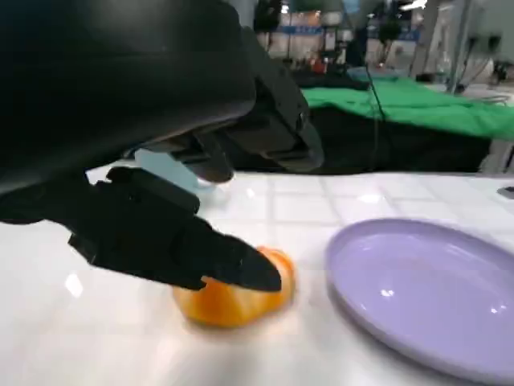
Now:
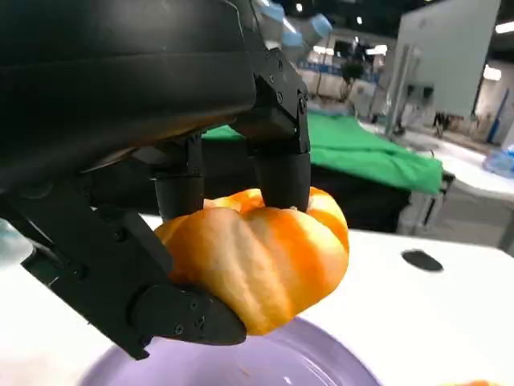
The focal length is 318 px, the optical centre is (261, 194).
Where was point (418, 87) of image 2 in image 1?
[482, 38]
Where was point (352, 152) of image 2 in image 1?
[431, 108]
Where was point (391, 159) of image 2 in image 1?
[470, 111]
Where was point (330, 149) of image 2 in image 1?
[410, 108]
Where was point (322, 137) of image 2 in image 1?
[398, 98]
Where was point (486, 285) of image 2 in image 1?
out of view
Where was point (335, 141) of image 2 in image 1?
[412, 100]
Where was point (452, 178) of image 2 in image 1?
out of view
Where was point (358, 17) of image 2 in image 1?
out of view
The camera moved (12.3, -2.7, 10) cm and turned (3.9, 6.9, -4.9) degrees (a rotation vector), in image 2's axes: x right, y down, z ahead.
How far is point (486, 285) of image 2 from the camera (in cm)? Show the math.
In image 1: out of view, so can't triangulate
Depth by eye ≈ 42.7 cm
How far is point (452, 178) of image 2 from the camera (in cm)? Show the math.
In image 1: out of view, so can't triangulate
Depth by eye ≈ 70.1 cm
